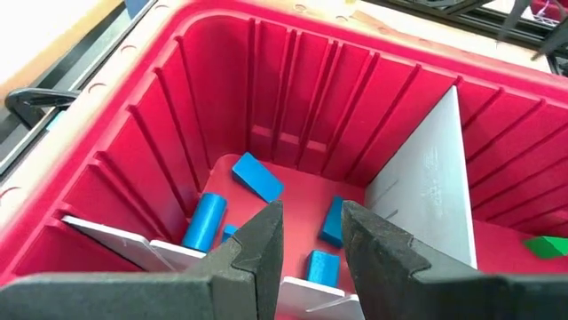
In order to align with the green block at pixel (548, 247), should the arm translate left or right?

With the gripper as reference, the green block at pixel (548, 247) sits to the right.

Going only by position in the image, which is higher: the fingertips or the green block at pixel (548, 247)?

In the image, the fingertips appear higher than the green block at pixel (548, 247).

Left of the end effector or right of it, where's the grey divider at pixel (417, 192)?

The lateral correction needed for the grey divider at pixel (417, 192) is to the right.

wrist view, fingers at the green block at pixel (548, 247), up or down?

For pointing at the green block at pixel (548, 247), the required shift in the wrist image is down.

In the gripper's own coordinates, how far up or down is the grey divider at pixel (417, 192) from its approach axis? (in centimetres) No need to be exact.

For the arm to point straight at the grey divider at pixel (417, 192), its up/down shift in the end effector's frame is 5 centimeters down.

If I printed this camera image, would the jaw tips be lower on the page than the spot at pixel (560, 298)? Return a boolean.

False.

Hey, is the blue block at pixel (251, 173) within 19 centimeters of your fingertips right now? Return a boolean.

false

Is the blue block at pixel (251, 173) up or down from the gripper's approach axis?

For pointing at the blue block at pixel (251, 173), the required vertical shift in the end effector's frame is down.

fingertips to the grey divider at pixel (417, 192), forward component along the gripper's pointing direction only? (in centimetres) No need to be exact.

Projected onto the approach axis, the distance from the fingertips to the grey divider at pixel (417, 192) comes to 11 centimeters.

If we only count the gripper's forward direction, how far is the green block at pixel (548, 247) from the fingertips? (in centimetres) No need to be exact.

In the gripper's forward direction, the gap from the tips to the green block at pixel (548, 247) measures 20 centimeters.

